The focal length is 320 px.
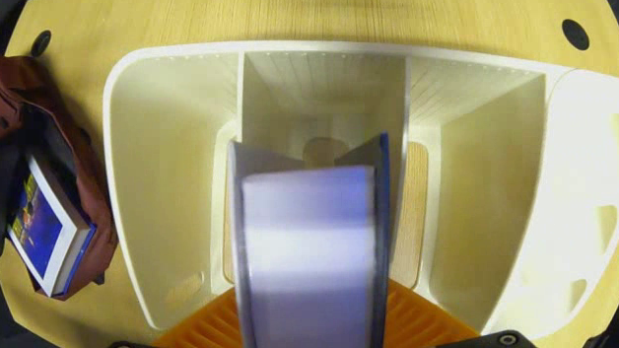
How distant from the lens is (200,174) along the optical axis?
30.1cm

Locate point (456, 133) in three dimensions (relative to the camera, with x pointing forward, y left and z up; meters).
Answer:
(0.261, -0.134, 0.039)

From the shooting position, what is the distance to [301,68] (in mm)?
155

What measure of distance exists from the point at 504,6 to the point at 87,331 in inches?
33.61

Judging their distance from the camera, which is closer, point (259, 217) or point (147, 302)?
point (259, 217)

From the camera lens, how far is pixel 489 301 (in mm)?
173

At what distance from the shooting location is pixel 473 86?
15.9 centimetres

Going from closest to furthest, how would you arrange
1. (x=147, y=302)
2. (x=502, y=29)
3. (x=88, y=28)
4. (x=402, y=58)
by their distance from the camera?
1. (x=402, y=58)
2. (x=147, y=302)
3. (x=502, y=29)
4. (x=88, y=28)

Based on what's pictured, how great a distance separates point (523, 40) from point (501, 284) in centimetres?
32.7

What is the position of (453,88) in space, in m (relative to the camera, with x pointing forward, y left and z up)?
(0.167, -0.086, 0.056)

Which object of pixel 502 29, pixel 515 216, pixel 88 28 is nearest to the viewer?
pixel 515 216

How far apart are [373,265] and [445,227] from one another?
242mm

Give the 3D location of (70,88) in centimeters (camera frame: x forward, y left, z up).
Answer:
(35.4, 35.8, 13.4)

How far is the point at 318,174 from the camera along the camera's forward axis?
76mm

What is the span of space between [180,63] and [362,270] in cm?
14.7

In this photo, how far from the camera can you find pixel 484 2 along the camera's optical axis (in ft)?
0.964

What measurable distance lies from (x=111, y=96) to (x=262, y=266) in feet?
0.511

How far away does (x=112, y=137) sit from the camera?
0.165m

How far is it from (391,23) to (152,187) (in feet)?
1.011

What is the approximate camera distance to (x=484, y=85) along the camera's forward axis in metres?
0.154

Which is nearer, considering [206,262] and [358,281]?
[358,281]

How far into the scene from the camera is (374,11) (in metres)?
0.309

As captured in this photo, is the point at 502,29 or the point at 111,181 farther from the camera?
the point at 502,29
